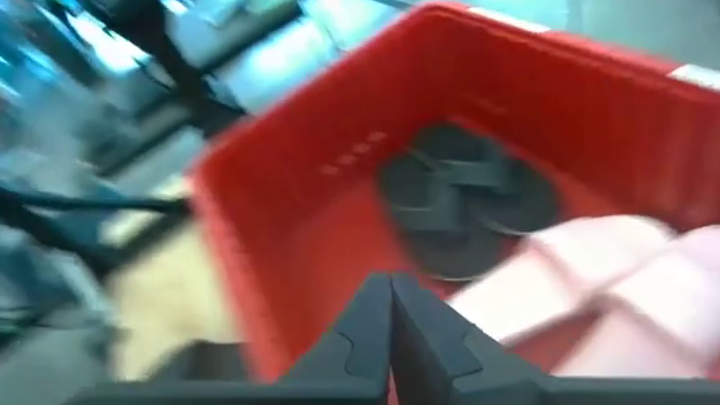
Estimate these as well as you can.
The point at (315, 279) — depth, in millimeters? 643 mm.
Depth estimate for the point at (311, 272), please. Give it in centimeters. It's 65.7 cm away.
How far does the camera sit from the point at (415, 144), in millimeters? I'd estimate 725 mm.
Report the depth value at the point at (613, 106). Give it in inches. The camera is 17.4 in from the point at (613, 106).
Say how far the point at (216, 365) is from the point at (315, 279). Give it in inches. 7.1 in or so.
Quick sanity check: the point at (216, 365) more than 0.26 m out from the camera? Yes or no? Yes.
